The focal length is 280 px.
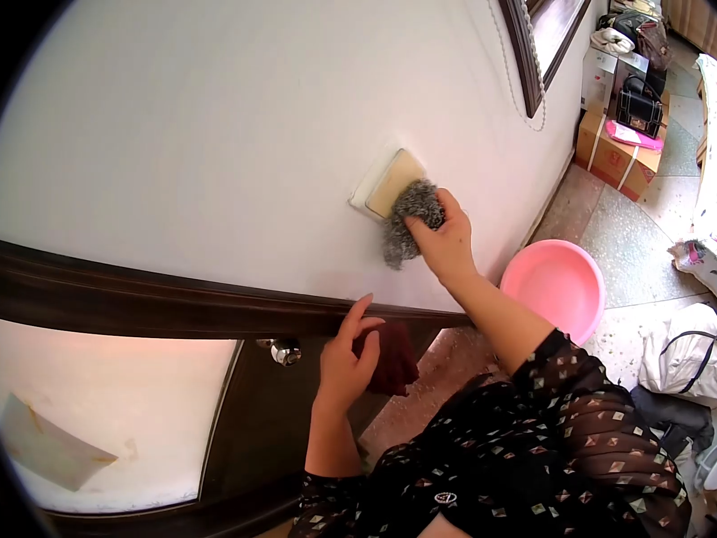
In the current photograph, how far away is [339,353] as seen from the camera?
1.010 ft

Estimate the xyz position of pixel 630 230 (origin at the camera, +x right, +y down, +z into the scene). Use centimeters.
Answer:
(119.3, -19.4, 76.5)

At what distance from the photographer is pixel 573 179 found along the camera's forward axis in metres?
0.951

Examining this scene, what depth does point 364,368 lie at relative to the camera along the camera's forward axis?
0.304 meters

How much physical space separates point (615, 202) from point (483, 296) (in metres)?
1.220

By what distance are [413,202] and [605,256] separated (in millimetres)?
1132

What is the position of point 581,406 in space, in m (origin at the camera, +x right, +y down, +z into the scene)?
(0.192, 0.121, 0.159)

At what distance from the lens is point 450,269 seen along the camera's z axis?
0.913 ft

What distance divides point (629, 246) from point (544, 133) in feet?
2.548

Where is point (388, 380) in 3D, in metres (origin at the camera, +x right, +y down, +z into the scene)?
(0.034, 0.136, 0.317)

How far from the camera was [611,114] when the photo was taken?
60.7 cm

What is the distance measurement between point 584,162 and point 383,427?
5.596 ft

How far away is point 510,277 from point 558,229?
511mm

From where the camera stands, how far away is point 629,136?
0.556 metres

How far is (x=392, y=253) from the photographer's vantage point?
31.5cm

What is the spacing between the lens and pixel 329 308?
0.325 m

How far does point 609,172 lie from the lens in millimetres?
766

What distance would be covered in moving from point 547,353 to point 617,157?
106.3 cm
